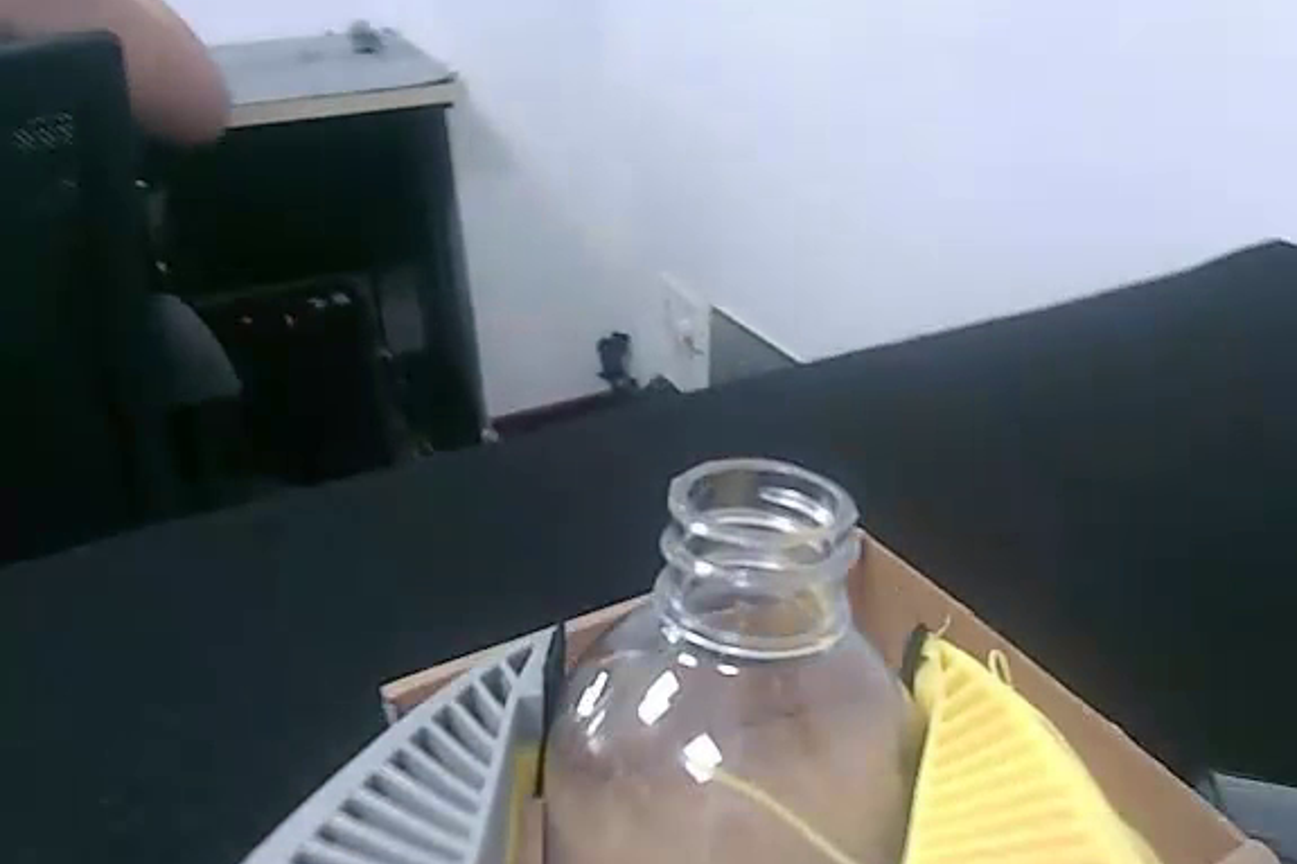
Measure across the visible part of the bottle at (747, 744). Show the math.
Real size ≈ 4.1 cm
Opposite edges: (549, 744), (916, 744)
Apparent size = 916 - 549 = 367 px
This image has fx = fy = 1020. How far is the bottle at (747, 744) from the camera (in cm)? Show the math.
Depth = focal length * real size / apparent size = 1020 * 4.1 / 367 = 11.4 cm
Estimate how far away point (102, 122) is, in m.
0.627
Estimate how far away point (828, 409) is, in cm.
56.2
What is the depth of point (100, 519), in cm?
72.3
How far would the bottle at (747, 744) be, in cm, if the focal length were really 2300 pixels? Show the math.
Depth = focal length * real size / apparent size = 2300 * 4.1 / 367 = 25.7 cm
